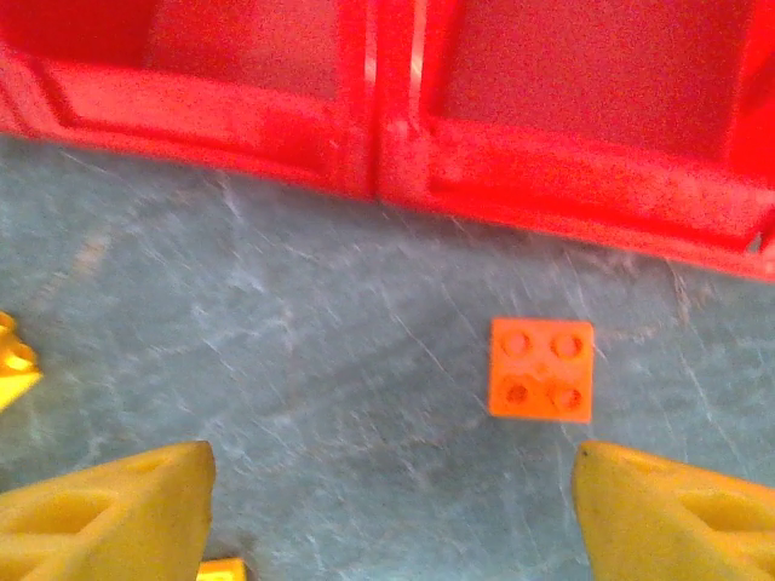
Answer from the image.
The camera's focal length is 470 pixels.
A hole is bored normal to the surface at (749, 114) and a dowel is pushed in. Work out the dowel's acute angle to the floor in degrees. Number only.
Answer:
4
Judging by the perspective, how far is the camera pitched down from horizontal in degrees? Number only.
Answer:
81
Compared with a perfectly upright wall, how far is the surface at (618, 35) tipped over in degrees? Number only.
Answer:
90
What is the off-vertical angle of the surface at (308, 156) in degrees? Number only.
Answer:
46
